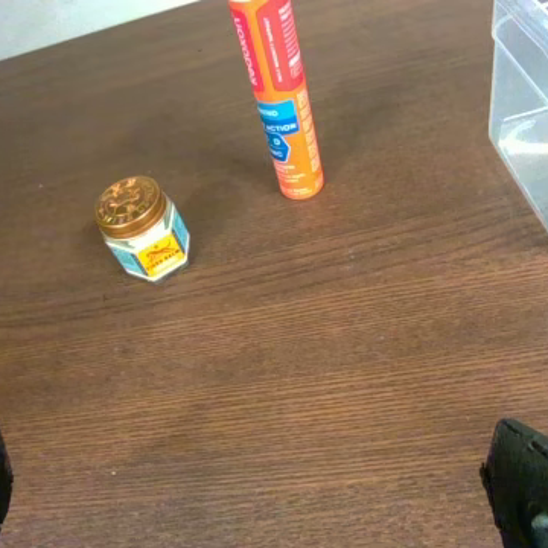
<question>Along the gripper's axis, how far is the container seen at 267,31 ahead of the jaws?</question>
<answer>18.1 centimeters.</answer>
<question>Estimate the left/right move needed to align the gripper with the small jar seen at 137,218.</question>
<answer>6.0 centimeters to the left.</answer>
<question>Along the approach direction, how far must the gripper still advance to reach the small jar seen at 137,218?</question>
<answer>17.6 centimeters.</answer>
